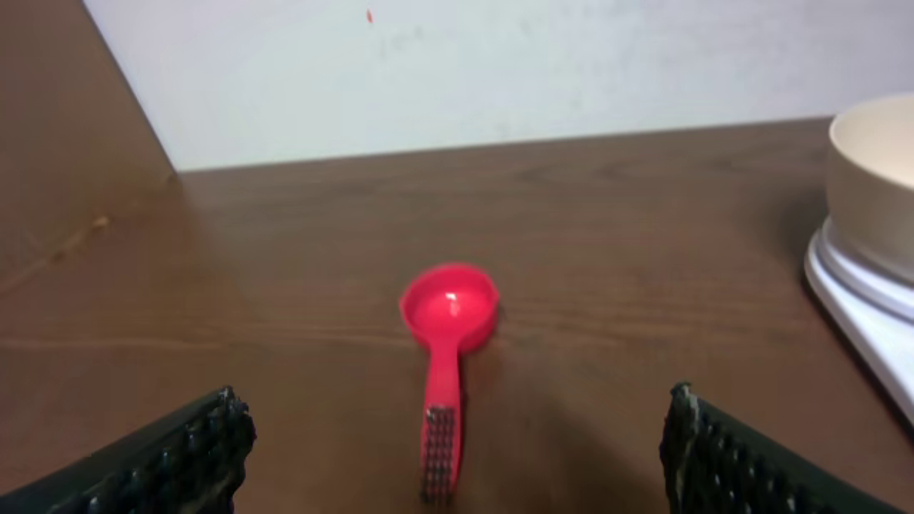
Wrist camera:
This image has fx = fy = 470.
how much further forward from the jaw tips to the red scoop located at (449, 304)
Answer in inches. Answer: 8.7 in
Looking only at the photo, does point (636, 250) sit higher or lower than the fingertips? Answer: higher
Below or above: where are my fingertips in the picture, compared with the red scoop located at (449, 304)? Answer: below
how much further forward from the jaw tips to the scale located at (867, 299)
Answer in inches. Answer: 6.2 in
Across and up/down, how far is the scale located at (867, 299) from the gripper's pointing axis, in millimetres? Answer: right 235 mm; down 66 mm
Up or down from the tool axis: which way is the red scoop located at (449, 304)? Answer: down
